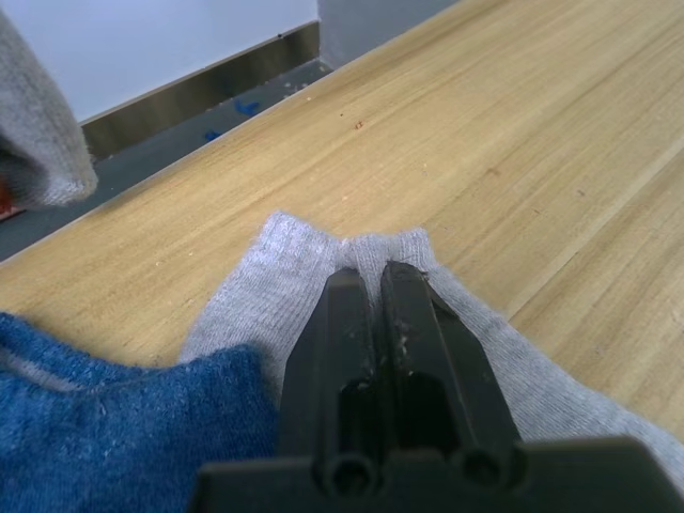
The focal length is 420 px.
Operator: Which one is closer to the lens, pixel (8, 472) or pixel (534, 274), in this image?
Robot: Between pixel (534, 274) and pixel (8, 472), the nearer to the camera turns out to be pixel (8, 472).
Operator: For this image, determine the depth of pixel (359, 199). (Unit: centimeters) A rough figure will do.
Robot: The distance between the camera and pixel (359, 199) comes out to 14 centimetres.
Operator: I'd like the distance from the camera to pixel (561, 230). (Unit: centimeters) A rough figure will do.
Robot: Seen from the camera, pixel (561, 230) lies at a depth of 13 centimetres.
Operator: what depth is pixel (454, 293) at
(Unit: centimeters) A rough figure will do.
Robot: From where the picture was taken, pixel (454, 293) is about 11 centimetres away.
Operator: Report the depth value at pixel (453, 232). (Unit: centimeters) A rough figure will do.
Robot: Pixel (453, 232) is at a depth of 13 centimetres.
Operator: Estimate the camera's range to pixel (360, 275). (Unit: centimeters) A rough figure will do.
Robot: The image puts pixel (360, 275) at a depth of 10 centimetres.
Operator: Pixel (8, 472) from pixel (453, 232), distance? (Unit: centimeters) A rough figure will do.
Robot: The segment joining pixel (8, 472) and pixel (453, 232) has a length of 12 centimetres.
